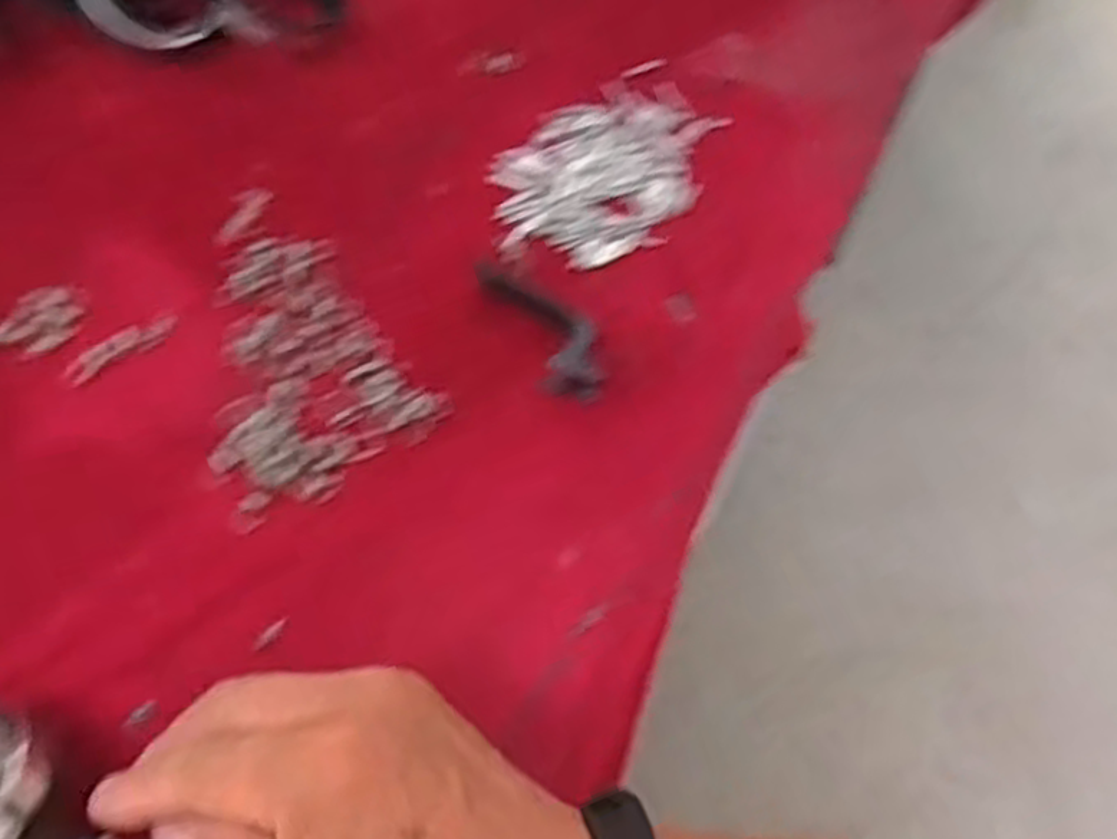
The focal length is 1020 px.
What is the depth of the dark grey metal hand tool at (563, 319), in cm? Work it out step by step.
Edges: (491, 260), (586, 399)
Real size across the line of sight ≈ 7.7 cm
Size in pixels = √((586 − 491)² + (399 − 260)²) = 168 px
Depth = focal length × real size ÷ size in pixels = 1020 × 7.7 ÷ 168 = 46.8 cm
